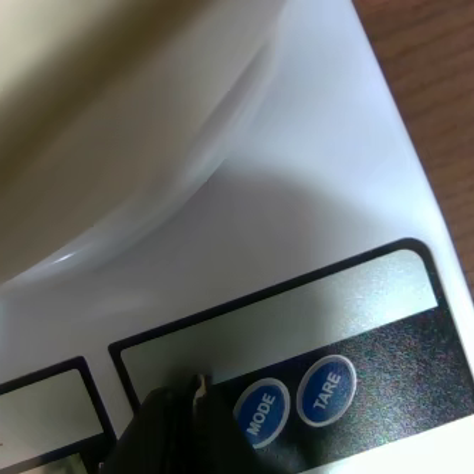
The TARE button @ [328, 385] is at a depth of 9.4 cm.
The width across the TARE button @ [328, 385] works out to 1.5 cm.
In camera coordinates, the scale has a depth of 9.4 cm.
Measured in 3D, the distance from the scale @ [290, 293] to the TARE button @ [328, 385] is 2.0 cm.
